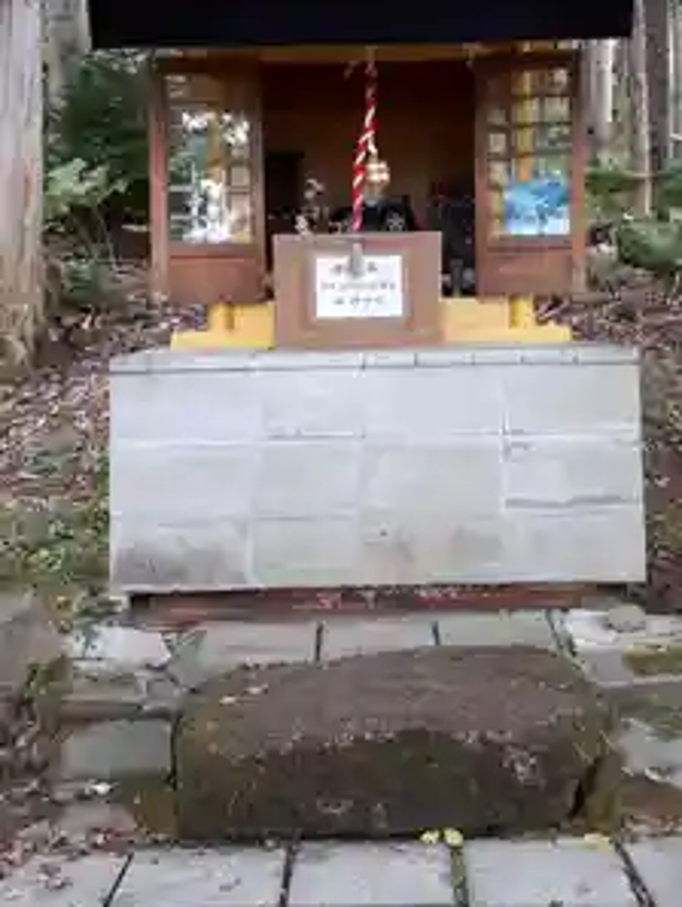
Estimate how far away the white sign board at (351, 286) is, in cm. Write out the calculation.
Opposite edges: (313, 287), (404, 287)
Physical span ≈ 34.6 cm
Span in pixels = 404 − 313 = 91 px
Focal length ≈ 1360 px
Depth = focal length × physical span ÷ span in pixels = 1360 × 34.6 ÷ 91 = 517.1 cm
